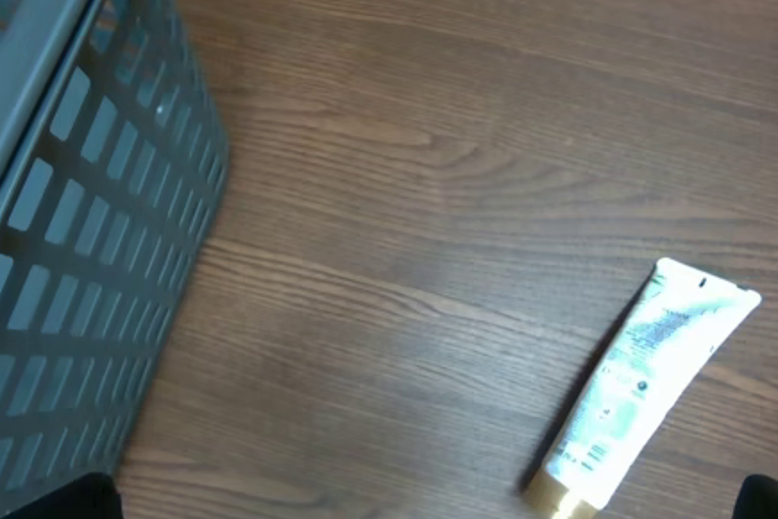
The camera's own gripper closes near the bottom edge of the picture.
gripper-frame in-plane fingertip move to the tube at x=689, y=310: 19.2 centimeters right; 11.4 centimeters down
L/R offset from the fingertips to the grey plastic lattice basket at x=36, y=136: 12.6 centimeters left
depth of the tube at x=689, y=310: 41.2 centimeters
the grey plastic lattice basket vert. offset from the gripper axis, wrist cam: 3.8 centimeters up
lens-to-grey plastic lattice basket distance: 18.9 centimeters
